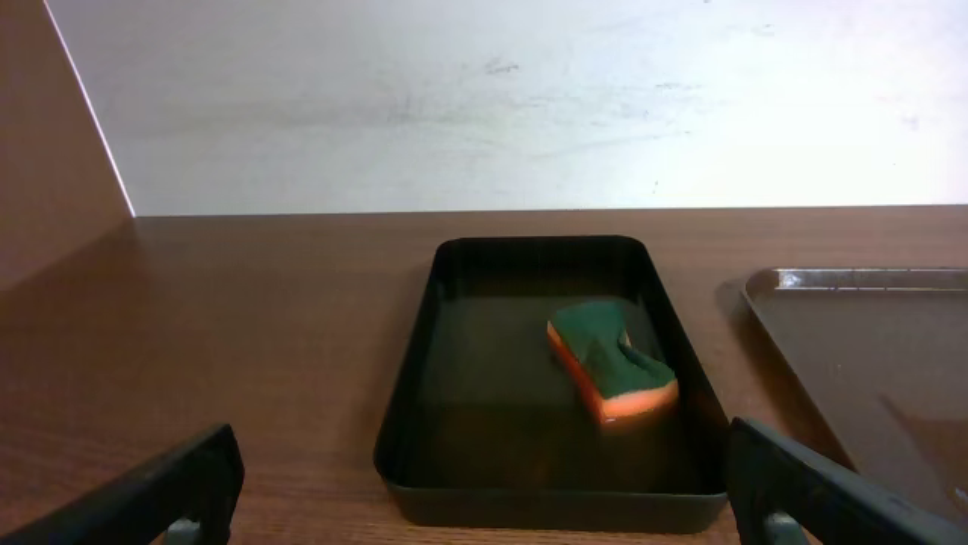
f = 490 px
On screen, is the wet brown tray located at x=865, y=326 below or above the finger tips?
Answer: above
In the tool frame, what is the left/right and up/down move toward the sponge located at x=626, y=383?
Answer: right: 8.9 cm; down: 12.4 cm
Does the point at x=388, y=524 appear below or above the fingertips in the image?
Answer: below
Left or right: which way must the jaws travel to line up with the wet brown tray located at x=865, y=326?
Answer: right
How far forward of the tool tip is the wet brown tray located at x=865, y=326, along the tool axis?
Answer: 25.8 cm
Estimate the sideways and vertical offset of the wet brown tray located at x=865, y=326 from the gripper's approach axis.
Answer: right: 30.3 cm; down: 13.5 cm
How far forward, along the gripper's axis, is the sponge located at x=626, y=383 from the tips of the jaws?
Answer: 17.4 cm
